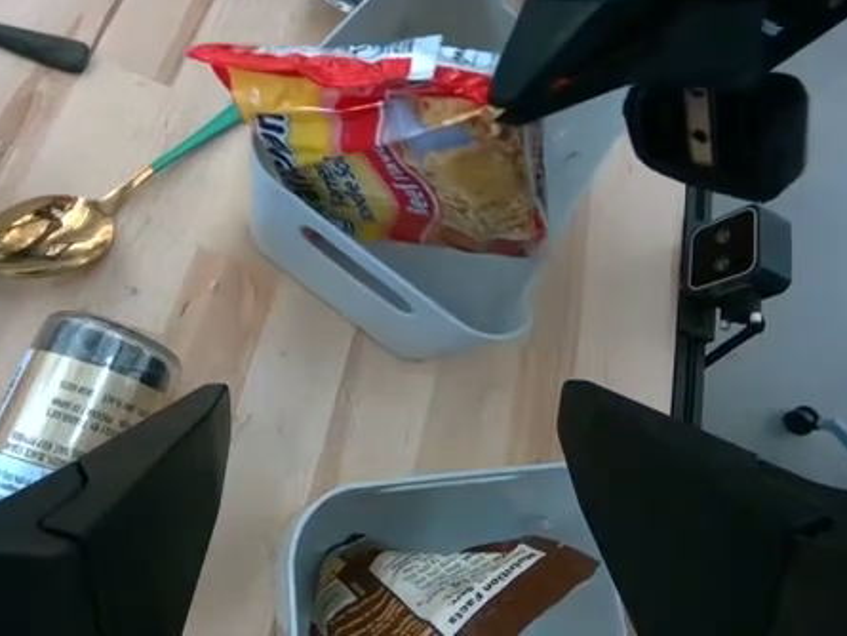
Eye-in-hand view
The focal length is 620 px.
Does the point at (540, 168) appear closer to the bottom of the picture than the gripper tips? No
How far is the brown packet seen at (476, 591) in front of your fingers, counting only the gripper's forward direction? Approx. 47mm
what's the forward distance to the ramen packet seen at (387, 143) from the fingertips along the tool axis Approx. 104mm
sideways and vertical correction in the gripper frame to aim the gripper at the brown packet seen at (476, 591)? Right 31mm, down 90mm
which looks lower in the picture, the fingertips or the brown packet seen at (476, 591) The brown packet seen at (476, 591)
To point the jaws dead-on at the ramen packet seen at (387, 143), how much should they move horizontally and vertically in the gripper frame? Right 4mm, up 35mm
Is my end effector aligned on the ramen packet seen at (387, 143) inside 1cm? No
